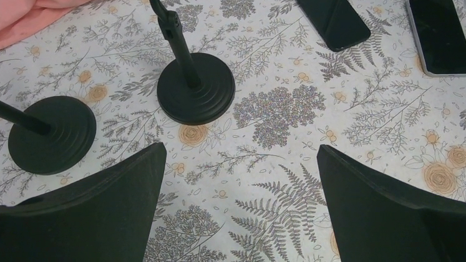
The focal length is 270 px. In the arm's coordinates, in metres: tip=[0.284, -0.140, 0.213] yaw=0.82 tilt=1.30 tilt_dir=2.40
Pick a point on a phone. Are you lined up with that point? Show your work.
Phone: pixel (339, 25)
Spot straight below the gripper: (249, 197)
Offset right in the image ≈ 0.145 m
Offset up in the image ≈ 0.260 m
Image right, in the arm's axes = (cos(yaw), sin(yaw)) = (cos(0.82), sin(0.82)) = (0.682, 0.731)
Image up, in the arm's axes = (-sin(yaw), cos(yaw)) = (-0.731, 0.682)
Move = offset right × image right + offset up × image up = 0.145 × (0.682, 0.731) + 0.260 × (-0.731, 0.682) = (-0.091, 0.283) m
New position = tip + move = (0.284, -0.140) + (-0.091, 0.283) = (0.193, 0.143) m
Length of the move = √((-0.091)² + 0.283²) = 0.297 m
Lined up (within 0.02 m)? 0.297 ≥ 0.02, so no
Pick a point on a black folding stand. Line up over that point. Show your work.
Black folding stand: pixel (51, 136)
Spot straight below the gripper: (249, 197)
Offset right in the image ≈ -0.264 m
Offset up in the image ≈ 0.075 m
Image right, in the arm's axes = (cos(yaw), sin(yaw)) = (cos(0.82), sin(0.82)) = (0.682, 0.731)
Image up, in the arm's axes = (-sin(yaw), cos(yaw)) = (-0.731, 0.682)
Move = offset right × image right + offset up × image up = -0.264 × (0.682, 0.731) + 0.075 × (-0.731, 0.682) = (-0.235, -0.142) m
New position = tip + move = (0.284, -0.140) + (-0.235, -0.142) = (0.049, -0.282) m
Length of the move = √((-0.235)² + (-0.142)²) = 0.275 m
Lined up already (within 0.02 m)? 0.275 ≥ 0.02, so no
